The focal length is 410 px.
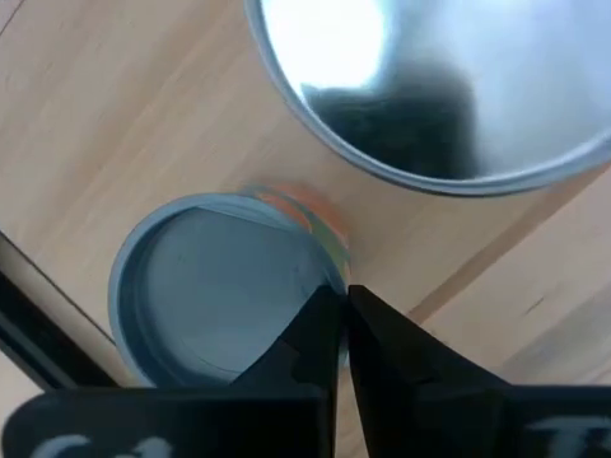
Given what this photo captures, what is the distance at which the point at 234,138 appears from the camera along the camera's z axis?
0.16 meters

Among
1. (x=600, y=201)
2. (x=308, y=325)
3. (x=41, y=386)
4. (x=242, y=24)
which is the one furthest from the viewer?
(x=41, y=386)

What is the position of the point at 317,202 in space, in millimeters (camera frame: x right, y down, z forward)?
(5, -10, 161)

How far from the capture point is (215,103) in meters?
0.16

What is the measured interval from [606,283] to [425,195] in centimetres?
11.6

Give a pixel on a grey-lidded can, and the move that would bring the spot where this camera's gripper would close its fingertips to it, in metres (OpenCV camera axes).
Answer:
(210, 298), offset (-0.037, 0.000, 0.012)

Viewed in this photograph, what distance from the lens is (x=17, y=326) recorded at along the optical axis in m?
0.22

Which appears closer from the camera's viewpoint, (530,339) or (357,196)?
(357,196)

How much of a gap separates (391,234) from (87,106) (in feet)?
0.43

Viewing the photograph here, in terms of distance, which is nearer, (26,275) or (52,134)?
(52,134)

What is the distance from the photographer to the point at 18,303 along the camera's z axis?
0.23 metres

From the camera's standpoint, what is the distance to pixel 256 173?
0.16m

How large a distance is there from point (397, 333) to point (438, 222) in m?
0.09

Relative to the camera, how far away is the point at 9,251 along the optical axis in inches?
9.07

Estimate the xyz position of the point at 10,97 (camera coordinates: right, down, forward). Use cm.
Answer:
(-12.4, -5.5, 17.1)

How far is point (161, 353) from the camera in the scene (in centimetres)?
12.5

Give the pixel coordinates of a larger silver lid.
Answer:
(465, 76)

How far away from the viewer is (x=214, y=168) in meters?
0.16

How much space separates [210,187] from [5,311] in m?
0.15
